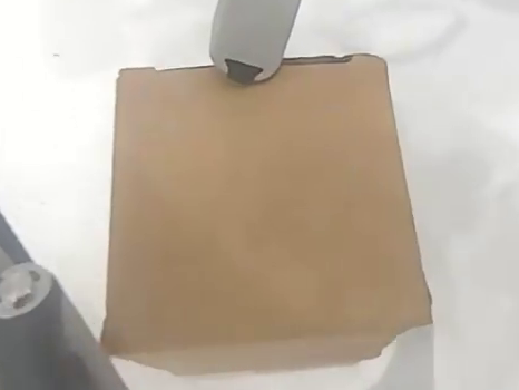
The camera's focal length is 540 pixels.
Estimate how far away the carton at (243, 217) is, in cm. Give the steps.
Real span ~ 7.9 cm
Endpoints: (111, 226), (411, 206)
Span in the image = sqrt((411 - 111)**2 + (226 - 206)**2) = 301 px
Distance = focal length * real span / span in the image = 540 * 7.9 / 301 = 14.2 cm
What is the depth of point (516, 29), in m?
0.282
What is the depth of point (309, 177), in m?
0.146
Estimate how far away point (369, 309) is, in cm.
13.2
